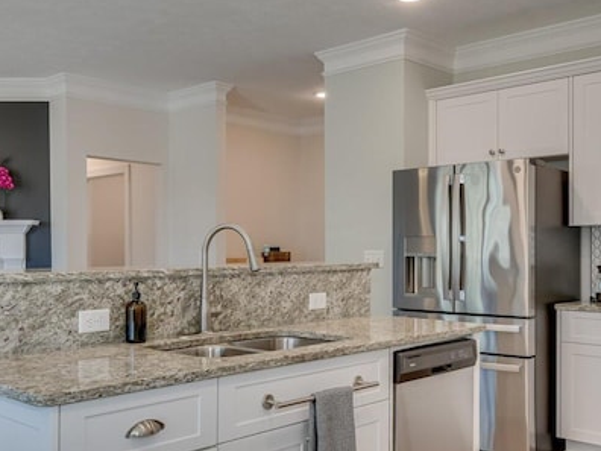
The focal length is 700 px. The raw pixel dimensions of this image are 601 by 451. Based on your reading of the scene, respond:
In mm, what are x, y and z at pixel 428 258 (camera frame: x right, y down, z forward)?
(807, 212, 4451)

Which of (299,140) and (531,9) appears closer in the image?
(531,9)

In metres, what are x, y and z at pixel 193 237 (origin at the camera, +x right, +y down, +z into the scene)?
(-1.00, 0.11, 6.46)

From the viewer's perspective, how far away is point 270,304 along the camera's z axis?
3014 millimetres

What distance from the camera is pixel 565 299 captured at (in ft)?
14.3

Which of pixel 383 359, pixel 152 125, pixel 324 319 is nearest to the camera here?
pixel 383 359

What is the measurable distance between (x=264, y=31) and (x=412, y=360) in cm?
272

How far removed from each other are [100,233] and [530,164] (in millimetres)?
5803

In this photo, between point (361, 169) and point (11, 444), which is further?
point (361, 169)

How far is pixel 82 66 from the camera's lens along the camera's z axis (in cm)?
548

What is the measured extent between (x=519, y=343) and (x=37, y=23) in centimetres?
354

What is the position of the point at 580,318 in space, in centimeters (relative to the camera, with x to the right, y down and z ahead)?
(162, 54, 413)

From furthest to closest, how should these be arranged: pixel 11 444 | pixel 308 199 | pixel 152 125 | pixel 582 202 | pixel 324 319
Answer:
pixel 308 199 > pixel 152 125 > pixel 582 202 > pixel 324 319 > pixel 11 444

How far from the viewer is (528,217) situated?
4007 millimetres

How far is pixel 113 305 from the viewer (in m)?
2.47

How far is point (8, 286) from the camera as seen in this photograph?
2.19 meters

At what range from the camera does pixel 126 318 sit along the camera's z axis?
8.12ft

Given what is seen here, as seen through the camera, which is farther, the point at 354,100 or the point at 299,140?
the point at 299,140

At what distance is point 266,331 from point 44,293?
94 centimetres

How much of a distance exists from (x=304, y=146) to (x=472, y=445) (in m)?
5.64

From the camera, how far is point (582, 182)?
4.28 meters

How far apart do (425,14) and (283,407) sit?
296cm

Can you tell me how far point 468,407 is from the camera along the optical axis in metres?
2.95
